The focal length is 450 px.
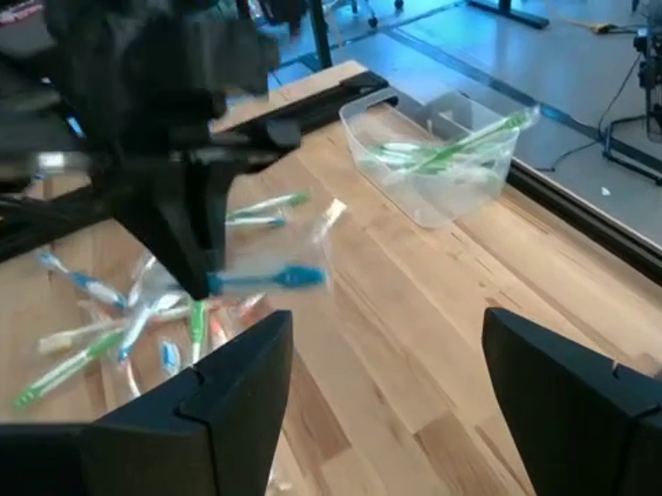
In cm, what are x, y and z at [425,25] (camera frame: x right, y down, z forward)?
(68.5, -160.8, 316.4)

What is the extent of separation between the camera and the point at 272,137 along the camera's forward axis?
283 mm

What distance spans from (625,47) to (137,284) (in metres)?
3.01

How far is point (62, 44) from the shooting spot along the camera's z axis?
238mm

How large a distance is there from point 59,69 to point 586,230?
47.3cm

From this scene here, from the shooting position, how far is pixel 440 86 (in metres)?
2.51

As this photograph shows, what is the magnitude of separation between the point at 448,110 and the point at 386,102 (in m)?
0.12

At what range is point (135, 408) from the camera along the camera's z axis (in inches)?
2.43

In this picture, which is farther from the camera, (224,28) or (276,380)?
(224,28)

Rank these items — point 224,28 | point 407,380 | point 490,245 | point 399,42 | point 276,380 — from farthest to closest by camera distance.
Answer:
point 399,42, point 490,245, point 407,380, point 224,28, point 276,380

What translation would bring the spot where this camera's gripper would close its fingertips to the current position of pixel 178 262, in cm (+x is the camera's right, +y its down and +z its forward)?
(-9.7, -1.1, 13.4)

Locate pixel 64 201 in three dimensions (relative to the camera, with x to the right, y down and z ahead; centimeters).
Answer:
(-37.1, -6.4, 63.6)

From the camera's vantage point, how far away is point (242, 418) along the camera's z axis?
0.229 feet

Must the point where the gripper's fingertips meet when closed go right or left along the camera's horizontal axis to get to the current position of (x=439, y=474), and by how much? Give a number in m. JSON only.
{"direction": "right", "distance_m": 0.065}

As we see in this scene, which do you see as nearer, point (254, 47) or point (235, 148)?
point (254, 47)

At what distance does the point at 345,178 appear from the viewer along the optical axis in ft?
1.97

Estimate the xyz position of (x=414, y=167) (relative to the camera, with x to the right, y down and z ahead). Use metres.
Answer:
(0.103, -0.099, 0.543)

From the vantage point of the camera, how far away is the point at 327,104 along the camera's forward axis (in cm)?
73.5

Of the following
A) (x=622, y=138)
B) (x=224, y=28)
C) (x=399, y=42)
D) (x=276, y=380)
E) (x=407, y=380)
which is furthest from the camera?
(x=399, y=42)

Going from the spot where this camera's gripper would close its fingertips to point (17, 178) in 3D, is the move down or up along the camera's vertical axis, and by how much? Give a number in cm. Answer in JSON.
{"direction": "up", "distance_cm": 4.9}

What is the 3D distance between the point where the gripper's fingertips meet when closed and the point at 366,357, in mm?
308

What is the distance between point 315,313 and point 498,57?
2721 mm

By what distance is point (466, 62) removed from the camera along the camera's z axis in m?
2.67

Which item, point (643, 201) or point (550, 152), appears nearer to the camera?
point (643, 201)

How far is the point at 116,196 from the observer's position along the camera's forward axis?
0.759 ft

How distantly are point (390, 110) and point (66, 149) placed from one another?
1.864 feet

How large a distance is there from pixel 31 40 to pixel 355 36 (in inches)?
109.06
